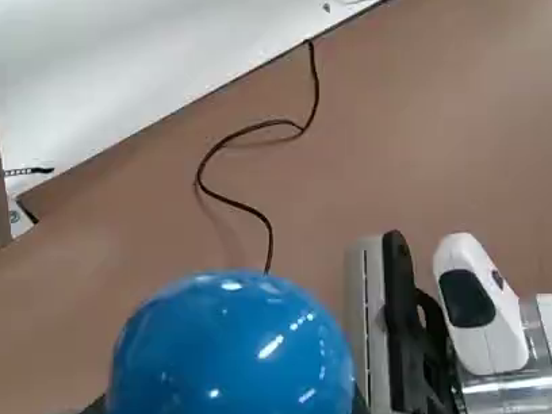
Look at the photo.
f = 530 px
What's the distance between the gripper's fingertips and the lampshade at (227, 397)? No need to be exact. Tell me briefly.
Answer:
Something like 58 mm.
